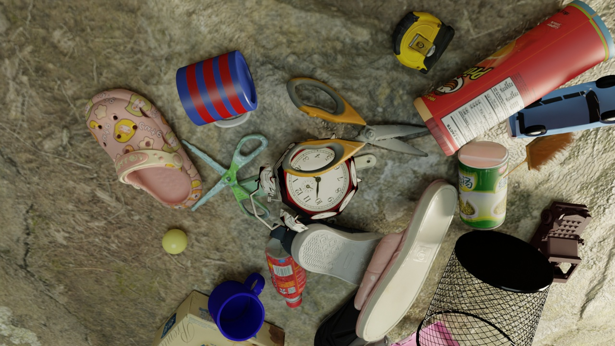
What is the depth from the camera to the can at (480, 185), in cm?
64.6
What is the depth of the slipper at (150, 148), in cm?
59.3
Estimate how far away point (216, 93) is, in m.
0.53
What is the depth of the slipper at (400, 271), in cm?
68.2
